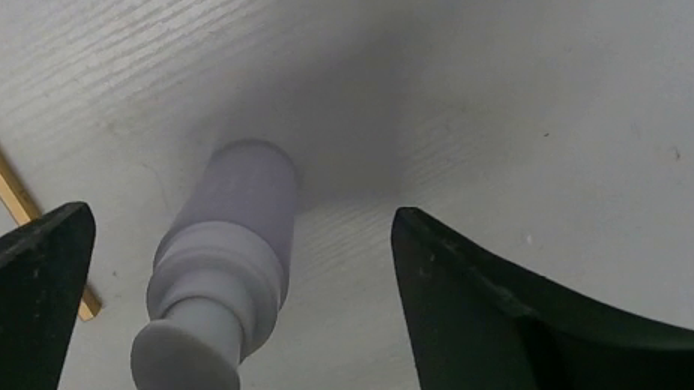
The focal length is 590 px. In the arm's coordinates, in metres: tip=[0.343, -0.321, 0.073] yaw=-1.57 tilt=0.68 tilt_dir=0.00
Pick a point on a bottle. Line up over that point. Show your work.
Bottle: pixel (218, 287)
Spot straight below the gripper: (242, 217)
Offset right in the image ≈ -0.003 m
Offset up in the image ≈ 0.001 m
Image right, in the arm's axes = (cos(yaw), sin(yaw)) = (cos(-1.57), sin(-1.57)) = (0.001, -1.000)
Image up, in the arm's axes = (-sin(yaw), cos(yaw)) = (1.000, 0.001)
Move = offset right · image right + offset up · image up = -0.003 · (0.001, -1.000) + 0.001 · (1.000, 0.001) = (0.001, 0.003) m
New position = tip + move = (0.343, -0.321) + (0.001, 0.003) = (0.344, -0.318) m
Distance to move = √(0.001² + 0.003²) = 0.003 m
Lined up before moving (within 0.02 m)? 0.003 < 0.02, so yes
